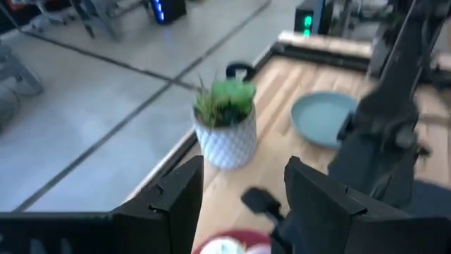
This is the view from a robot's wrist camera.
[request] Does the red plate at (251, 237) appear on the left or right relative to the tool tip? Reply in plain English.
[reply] In this image, the red plate at (251, 237) sits on the gripper's right.
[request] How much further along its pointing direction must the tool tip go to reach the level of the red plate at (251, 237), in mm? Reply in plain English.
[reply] Only counting the approach direction, the red plate at (251, 237) is forward of the fingertip plane by 209 millimeters.
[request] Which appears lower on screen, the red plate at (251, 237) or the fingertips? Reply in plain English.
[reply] In the camera image, the red plate at (251, 237) appears lower than the fingertips.
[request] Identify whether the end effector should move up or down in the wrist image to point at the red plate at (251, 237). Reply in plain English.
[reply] In this camera frame, the fingers aim at the red plate at (251, 237) once they move down.
